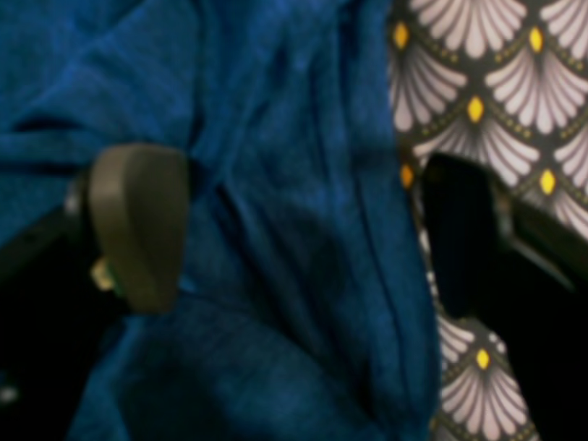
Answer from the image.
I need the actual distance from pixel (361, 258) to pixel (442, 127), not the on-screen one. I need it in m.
About 0.044 m

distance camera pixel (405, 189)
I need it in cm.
About 11.5 cm

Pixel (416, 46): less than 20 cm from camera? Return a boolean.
True

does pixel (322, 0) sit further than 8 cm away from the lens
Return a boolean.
True

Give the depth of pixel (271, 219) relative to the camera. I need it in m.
About 0.114 m

